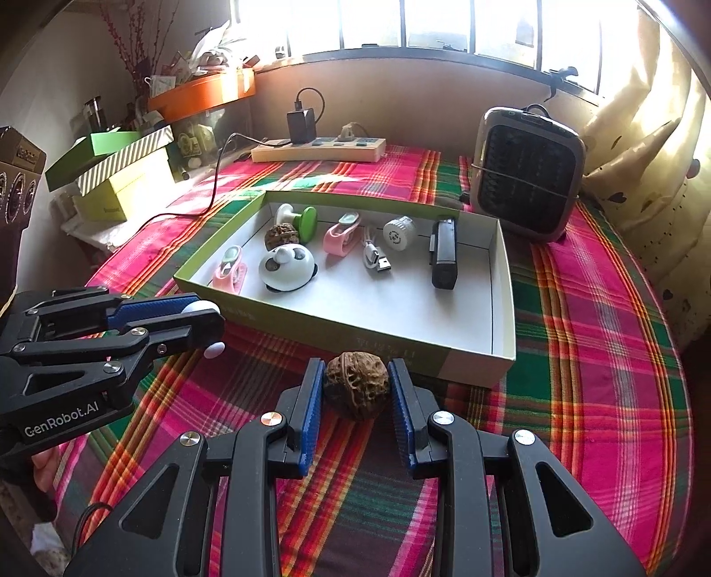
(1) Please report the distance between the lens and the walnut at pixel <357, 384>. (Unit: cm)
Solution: 10.2 cm.
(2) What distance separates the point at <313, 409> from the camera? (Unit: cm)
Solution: 8.5 cm.
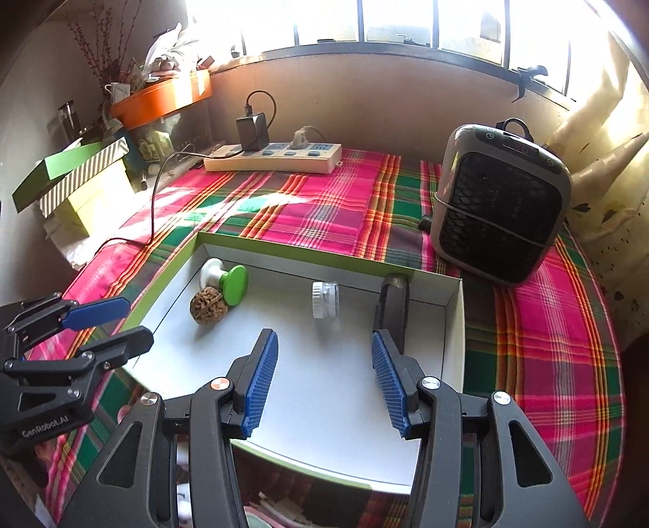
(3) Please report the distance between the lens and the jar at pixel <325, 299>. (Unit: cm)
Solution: 17.5 cm.
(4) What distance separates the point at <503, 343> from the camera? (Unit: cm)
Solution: 16.1 cm.
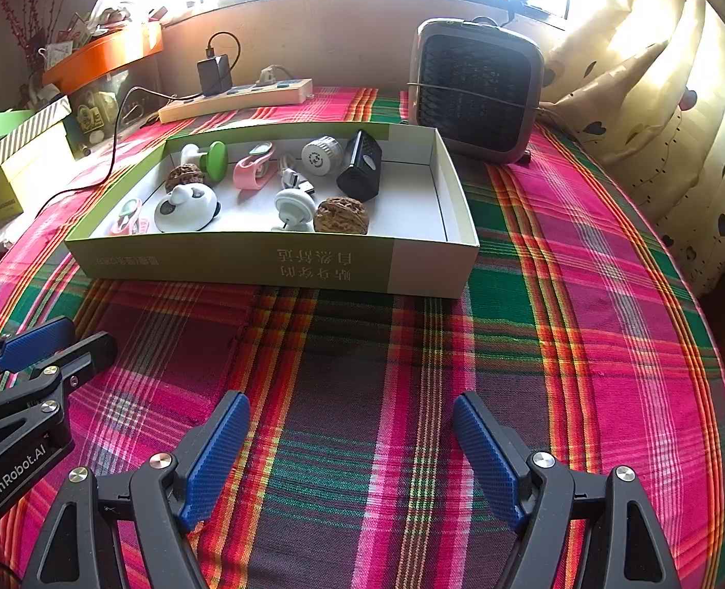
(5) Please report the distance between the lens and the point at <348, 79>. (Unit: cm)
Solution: 48.2 cm.
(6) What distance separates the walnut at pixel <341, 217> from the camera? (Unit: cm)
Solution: 16.0 cm.
